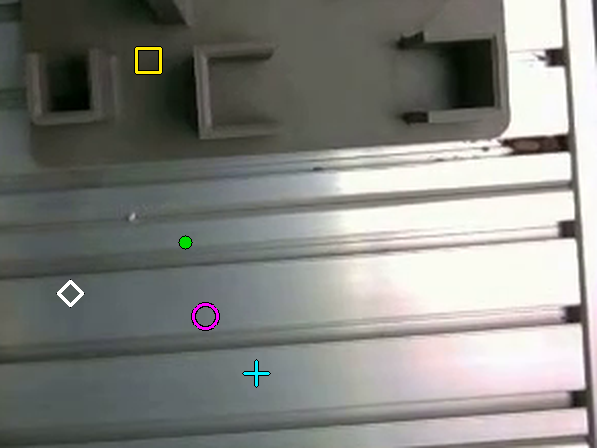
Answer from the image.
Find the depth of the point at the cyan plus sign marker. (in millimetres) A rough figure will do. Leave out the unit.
384

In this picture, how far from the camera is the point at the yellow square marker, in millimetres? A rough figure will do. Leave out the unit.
358

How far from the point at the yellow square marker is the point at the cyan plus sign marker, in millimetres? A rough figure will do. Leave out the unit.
153

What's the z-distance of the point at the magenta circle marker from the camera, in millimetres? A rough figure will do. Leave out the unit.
379

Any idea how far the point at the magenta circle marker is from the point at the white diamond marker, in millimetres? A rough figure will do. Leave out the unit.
63

